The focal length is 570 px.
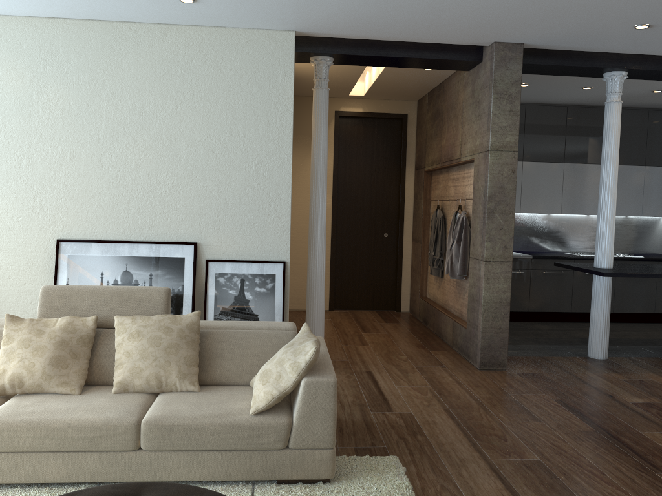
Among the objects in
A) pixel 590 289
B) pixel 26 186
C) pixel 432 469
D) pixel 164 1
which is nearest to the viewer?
pixel 432 469

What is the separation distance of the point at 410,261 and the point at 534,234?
1934mm

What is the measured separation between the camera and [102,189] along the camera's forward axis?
4.93 m

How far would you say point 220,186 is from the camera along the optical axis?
16.5 ft

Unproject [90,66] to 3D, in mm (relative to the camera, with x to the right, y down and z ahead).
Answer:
(-2038, -1540, 4853)

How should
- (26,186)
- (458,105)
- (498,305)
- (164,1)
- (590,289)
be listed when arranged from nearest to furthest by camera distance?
(164,1), (26,186), (498,305), (458,105), (590,289)

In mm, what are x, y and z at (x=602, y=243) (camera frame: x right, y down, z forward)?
(2749, -43, 5812)

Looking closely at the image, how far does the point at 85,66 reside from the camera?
4848mm

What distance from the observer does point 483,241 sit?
5.28m

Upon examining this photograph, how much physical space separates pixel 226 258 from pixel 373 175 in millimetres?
3612

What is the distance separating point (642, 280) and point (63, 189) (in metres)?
7.22

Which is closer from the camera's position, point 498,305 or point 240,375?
point 240,375

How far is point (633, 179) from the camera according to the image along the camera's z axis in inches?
320

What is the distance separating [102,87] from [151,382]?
2.82 m

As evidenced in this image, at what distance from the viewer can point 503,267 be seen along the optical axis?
529 centimetres

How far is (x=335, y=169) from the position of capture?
8.00 m

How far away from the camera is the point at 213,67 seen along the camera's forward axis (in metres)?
4.94

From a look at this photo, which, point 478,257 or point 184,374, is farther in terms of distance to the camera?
point 478,257

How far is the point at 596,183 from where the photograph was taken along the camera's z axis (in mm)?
8097

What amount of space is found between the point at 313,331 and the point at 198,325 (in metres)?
2.22

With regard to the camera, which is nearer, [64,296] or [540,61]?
[64,296]

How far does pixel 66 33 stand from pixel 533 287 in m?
6.16

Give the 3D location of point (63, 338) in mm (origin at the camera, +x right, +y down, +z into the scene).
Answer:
(-1550, 525, 3315)
